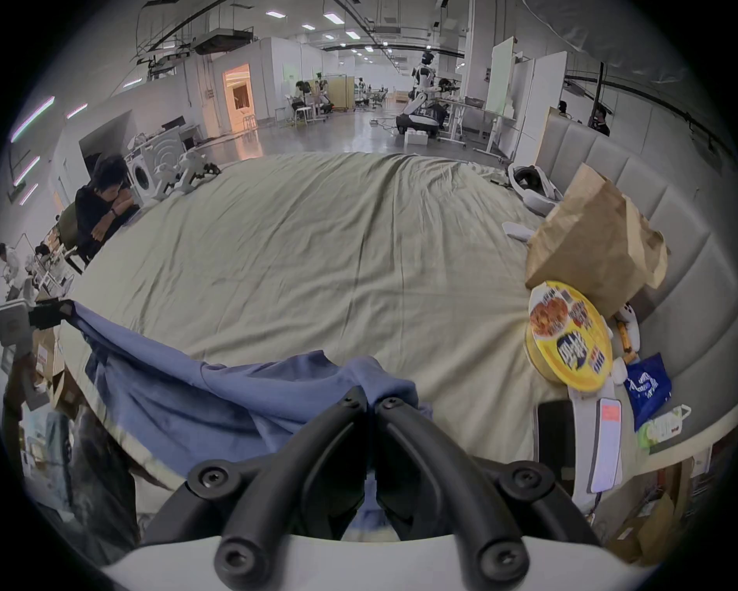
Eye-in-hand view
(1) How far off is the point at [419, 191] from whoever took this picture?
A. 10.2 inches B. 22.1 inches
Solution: B.
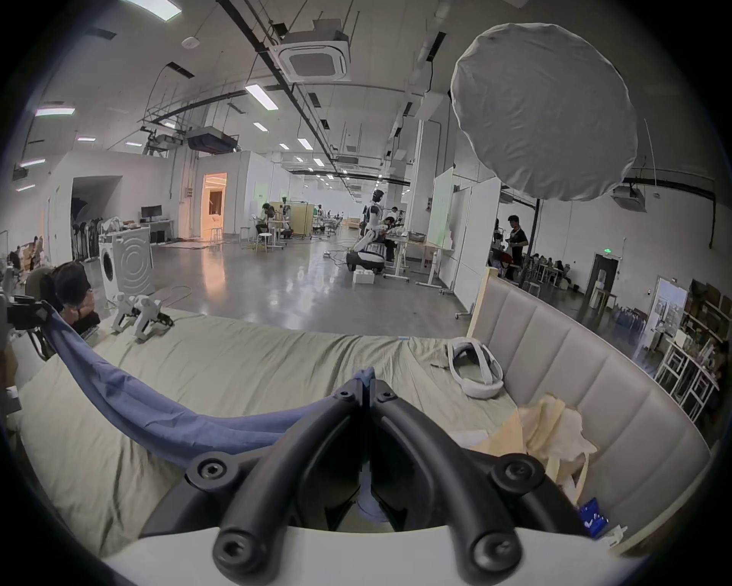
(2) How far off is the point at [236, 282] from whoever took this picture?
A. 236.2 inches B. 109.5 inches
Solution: B.
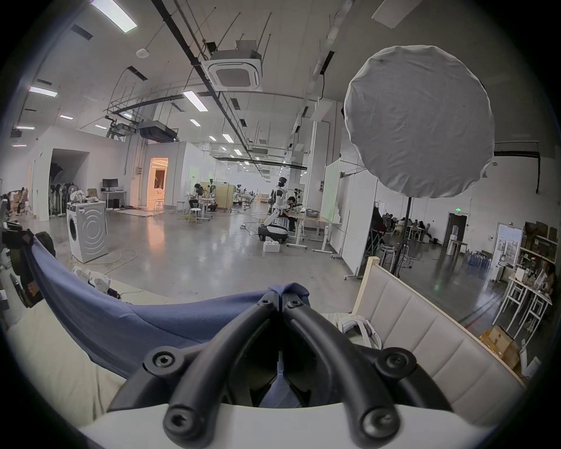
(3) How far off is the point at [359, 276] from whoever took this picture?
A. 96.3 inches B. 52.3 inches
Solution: A.
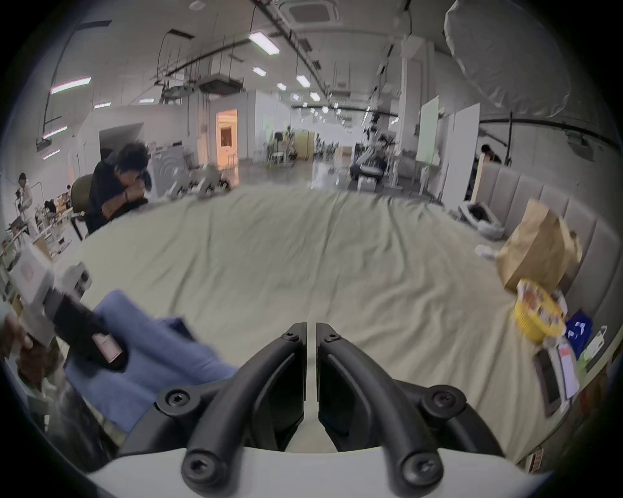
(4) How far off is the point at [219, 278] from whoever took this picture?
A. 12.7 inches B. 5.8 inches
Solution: A.
